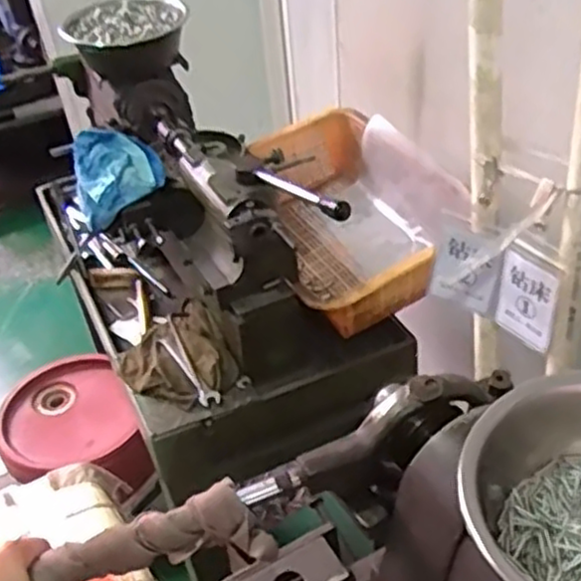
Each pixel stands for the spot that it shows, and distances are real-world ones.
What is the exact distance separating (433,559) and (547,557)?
11.1 centimetres

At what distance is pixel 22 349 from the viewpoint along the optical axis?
215.0cm

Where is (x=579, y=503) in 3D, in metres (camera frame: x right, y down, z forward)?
(0.178, 0.132, 0.429)

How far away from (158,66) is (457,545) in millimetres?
802

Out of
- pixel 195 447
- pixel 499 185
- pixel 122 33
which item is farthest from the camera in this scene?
pixel 122 33

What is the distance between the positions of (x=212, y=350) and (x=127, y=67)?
41.0 centimetres

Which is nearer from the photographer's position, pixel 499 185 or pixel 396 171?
pixel 499 185

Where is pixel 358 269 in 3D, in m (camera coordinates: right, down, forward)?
(0.100, -0.026, 1.078)

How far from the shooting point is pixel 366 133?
118.6cm

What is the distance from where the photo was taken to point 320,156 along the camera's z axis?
126.2 cm

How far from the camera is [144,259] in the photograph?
123.5 centimetres

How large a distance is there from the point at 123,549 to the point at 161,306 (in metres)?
0.638

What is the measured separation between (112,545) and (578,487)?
32.1 cm

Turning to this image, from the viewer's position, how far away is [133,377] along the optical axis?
0.925 meters

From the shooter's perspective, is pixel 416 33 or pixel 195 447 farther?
pixel 416 33

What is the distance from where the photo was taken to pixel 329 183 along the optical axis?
49.91 inches

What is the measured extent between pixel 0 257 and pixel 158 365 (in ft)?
6.172

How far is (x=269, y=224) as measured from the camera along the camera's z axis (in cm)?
82.6

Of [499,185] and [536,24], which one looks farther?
[536,24]

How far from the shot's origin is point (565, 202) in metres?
0.572

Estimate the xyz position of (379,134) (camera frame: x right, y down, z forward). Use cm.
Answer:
(13.6, -23.1, 115.2)

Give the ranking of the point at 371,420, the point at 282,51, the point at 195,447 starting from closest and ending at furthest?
the point at 371,420, the point at 195,447, the point at 282,51

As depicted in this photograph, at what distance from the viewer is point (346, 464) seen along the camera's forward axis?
0.536 metres
